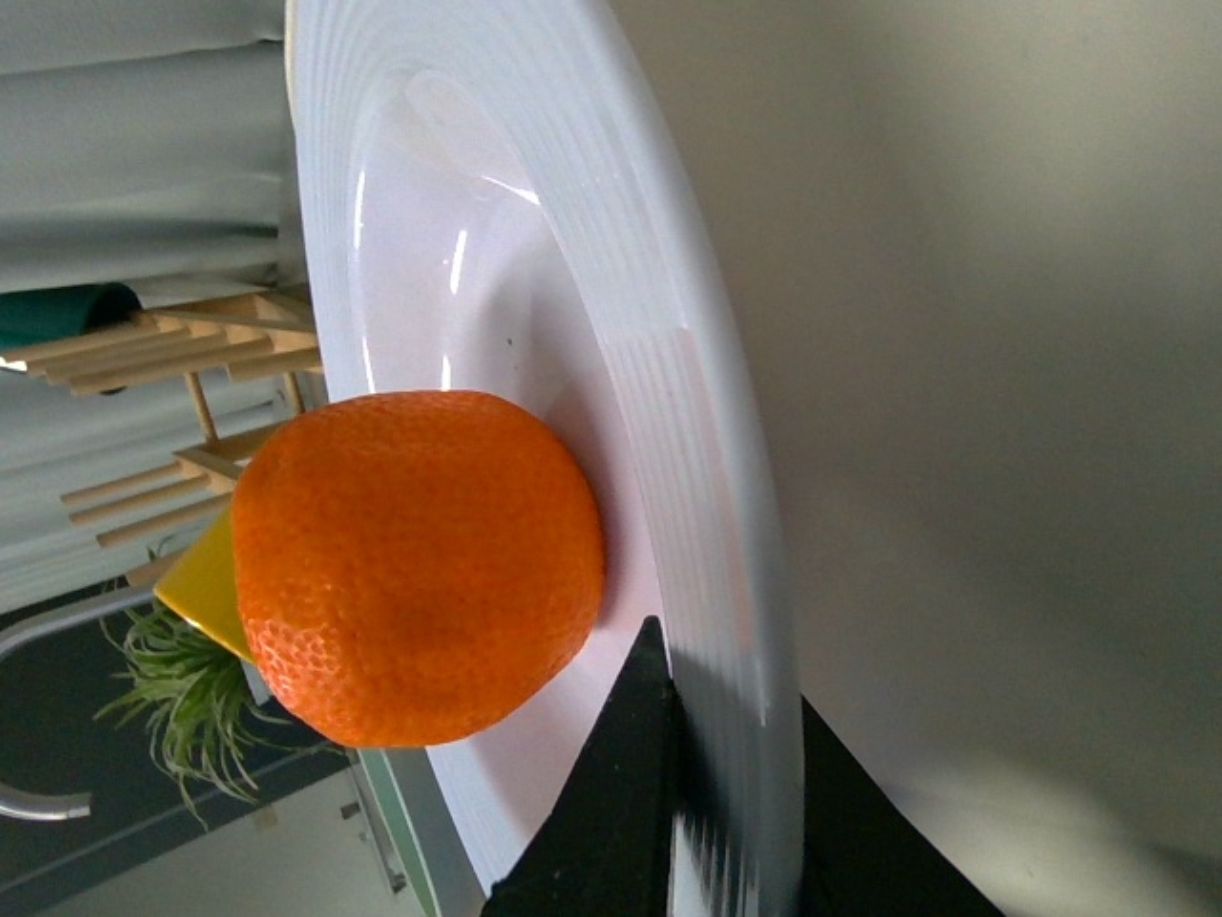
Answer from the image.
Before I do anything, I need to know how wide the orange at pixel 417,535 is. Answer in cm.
6.5

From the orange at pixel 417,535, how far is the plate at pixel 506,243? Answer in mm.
63

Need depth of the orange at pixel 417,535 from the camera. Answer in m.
0.127

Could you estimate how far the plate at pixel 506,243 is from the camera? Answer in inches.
6.0

